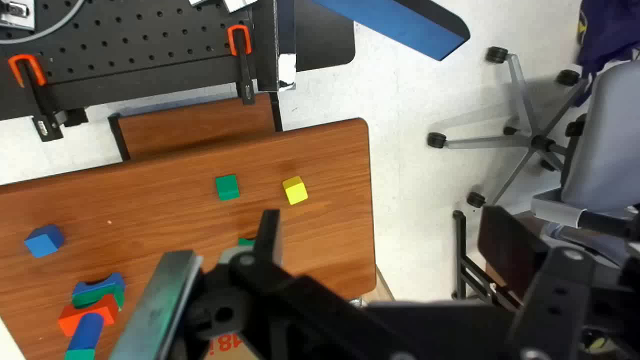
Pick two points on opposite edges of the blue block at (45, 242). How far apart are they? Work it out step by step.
Actual size ≈ 3.9 cm
Opposite edges: (37, 229), (52, 252)
Size in the image = √((52 − 37)² + (252 − 229)²) = 27 px
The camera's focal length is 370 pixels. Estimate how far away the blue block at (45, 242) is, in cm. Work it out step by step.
Depth = focal length × actual size ÷ size in the image = 370 × 3.9 ÷ 27 = 53.4 cm
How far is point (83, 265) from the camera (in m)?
0.547
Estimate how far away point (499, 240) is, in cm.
14.5
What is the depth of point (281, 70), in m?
0.535
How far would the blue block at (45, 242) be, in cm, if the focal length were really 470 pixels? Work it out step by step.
Depth = focal length × actual size ÷ size in the image = 470 × 3.9 ÷ 27 = 67.9 cm
